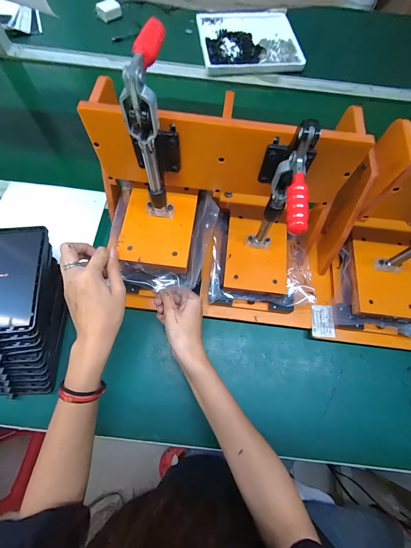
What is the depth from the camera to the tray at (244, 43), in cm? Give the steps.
Edges: (200, 46), (298, 41)
Physical size across the line of sight: about 28.0 cm
Apparent size = sqrt((298 - 200)^2 + (46 - 41)^2) = 98 px
Focal length: about 260 px
Depth = focal length * physical size / apparent size = 260 * 28.0 / 98 = 74.3 cm
